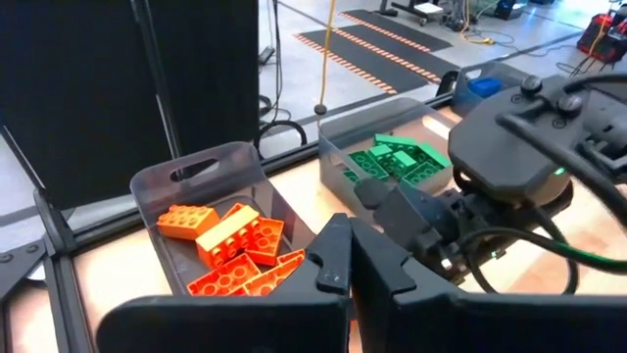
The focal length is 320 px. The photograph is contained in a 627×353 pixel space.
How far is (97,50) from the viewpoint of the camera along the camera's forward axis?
1.07m

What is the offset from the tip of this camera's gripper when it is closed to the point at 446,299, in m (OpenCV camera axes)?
(0.006, -0.004, -0.070)

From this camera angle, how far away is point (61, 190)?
1.29m

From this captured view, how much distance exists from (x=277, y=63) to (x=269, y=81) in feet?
0.67

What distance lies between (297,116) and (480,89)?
1.58m

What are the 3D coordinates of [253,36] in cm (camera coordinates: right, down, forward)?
(-28.9, -65.8, 145.0)

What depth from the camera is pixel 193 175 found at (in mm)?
372

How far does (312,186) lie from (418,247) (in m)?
0.26

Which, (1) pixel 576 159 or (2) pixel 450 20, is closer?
(1) pixel 576 159

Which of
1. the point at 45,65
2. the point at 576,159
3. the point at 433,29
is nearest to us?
the point at 576,159

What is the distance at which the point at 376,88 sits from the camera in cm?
250.9

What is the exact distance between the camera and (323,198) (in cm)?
42.9

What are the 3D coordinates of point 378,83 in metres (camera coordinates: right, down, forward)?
(0.506, -0.780, 2.568)

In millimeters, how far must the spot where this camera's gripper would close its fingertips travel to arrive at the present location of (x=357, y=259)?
26

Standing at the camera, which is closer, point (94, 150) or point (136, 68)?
point (136, 68)

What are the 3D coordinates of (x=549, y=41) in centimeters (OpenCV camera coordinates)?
(266.2, -158.1, 358.5)

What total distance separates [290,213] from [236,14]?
1.27m

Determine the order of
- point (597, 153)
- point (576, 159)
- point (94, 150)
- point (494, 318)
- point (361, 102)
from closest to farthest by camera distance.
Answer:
point (494, 318) < point (576, 159) < point (597, 153) < point (94, 150) < point (361, 102)

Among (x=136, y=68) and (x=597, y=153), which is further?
(x=136, y=68)

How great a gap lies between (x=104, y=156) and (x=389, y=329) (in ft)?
4.97

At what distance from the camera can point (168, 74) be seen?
4.038ft

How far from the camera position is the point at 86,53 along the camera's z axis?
1.06 m

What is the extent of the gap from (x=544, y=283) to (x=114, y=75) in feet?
4.44

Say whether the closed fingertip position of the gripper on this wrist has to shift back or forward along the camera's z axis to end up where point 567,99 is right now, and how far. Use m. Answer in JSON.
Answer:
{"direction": "forward", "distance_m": 0.062}

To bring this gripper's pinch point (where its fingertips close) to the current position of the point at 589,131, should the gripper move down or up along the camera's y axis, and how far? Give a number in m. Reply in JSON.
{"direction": "up", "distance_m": 0.045}

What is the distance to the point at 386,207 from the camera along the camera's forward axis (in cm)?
23.0

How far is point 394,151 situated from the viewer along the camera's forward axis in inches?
18.89
